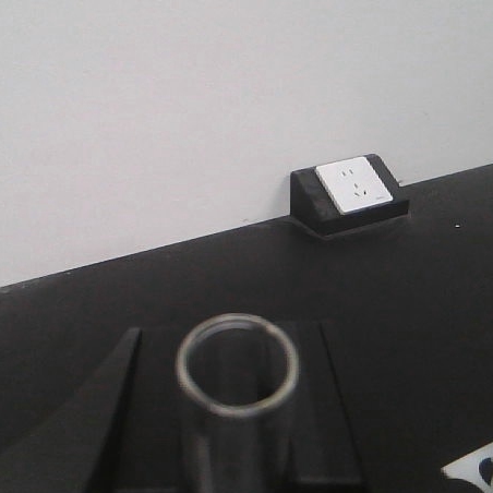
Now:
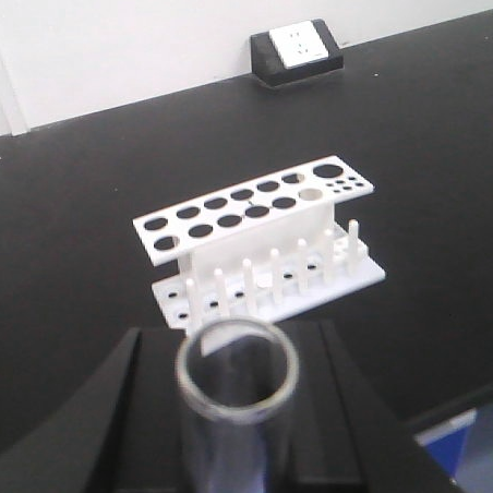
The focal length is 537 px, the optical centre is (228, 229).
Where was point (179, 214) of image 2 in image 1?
out of view
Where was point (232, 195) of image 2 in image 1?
out of view
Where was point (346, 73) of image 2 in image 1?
[413, 221]
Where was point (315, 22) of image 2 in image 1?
[370, 158]
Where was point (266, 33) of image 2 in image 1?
[312, 169]
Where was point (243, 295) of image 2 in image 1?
out of view
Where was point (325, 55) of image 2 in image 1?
[388, 198]
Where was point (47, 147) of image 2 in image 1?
[16, 324]
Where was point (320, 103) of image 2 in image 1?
[396, 264]
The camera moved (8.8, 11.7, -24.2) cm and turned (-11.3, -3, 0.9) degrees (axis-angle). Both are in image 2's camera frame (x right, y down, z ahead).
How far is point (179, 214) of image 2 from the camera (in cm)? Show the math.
In image 1: out of view, so can't triangulate
Depth: about 50.7 cm
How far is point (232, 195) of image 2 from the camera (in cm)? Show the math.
In image 1: out of view, so can't triangulate
Depth: about 51.8 cm
